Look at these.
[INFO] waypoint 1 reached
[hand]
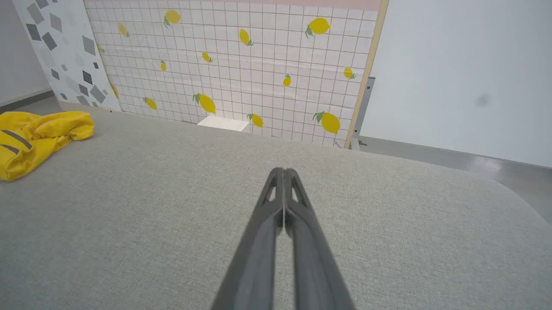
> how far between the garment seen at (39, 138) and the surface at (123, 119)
Roughly 6.3 inches
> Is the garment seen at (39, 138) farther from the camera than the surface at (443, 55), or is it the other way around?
The surface at (443, 55)
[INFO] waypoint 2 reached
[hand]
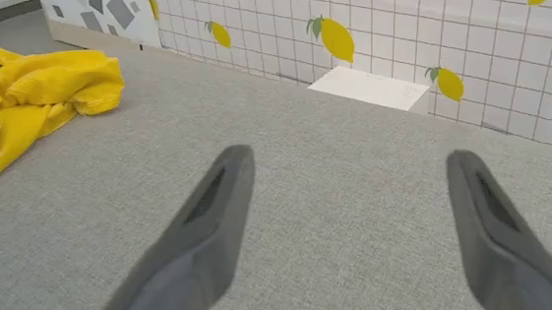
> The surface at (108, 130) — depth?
Roughly 17.0 inches
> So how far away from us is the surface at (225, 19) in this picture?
Roughly 45.7 inches
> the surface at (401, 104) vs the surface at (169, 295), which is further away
The surface at (401, 104)
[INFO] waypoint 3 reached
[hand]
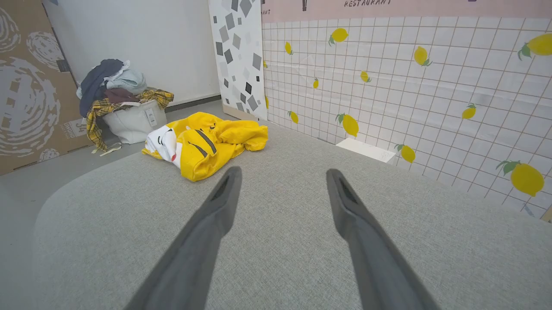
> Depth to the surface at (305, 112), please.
Roughly 43.3 inches
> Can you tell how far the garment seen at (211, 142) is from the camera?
Roughly 14.4 inches
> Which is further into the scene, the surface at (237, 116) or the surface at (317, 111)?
The surface at (237, 116)
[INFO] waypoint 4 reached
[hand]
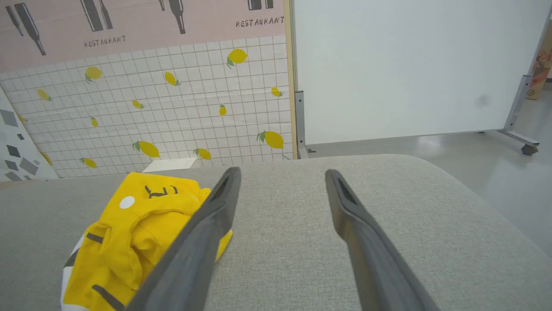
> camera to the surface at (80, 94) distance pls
Roughly 33.6 inches
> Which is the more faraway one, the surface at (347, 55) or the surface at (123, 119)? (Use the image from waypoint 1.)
The surface at (347, 55)
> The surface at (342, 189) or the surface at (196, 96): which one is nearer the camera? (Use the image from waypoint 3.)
The surface at (342, 189)
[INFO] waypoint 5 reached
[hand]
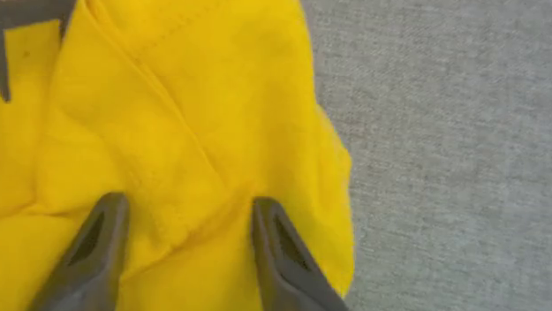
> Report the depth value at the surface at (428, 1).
Roughly 5.3 inches
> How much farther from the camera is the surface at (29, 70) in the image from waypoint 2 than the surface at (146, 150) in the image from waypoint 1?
3.2 inches
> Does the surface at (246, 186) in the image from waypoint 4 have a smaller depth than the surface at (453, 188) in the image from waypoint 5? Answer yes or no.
No
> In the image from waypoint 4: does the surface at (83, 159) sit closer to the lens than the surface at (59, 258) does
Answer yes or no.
No
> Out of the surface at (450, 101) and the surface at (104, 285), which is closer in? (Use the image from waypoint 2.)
The surface at (104, 285)
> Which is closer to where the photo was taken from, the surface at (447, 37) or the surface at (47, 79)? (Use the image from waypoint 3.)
The surface at (447, 37)
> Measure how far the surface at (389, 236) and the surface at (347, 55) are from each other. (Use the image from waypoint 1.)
Roughly 26.8 inches
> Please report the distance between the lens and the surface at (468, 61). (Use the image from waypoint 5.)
Roughly 5.2 inches
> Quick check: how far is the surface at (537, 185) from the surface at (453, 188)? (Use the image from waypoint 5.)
Roughly 0.9 inches
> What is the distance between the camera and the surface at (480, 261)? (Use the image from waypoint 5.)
Roughly 4.9 inches
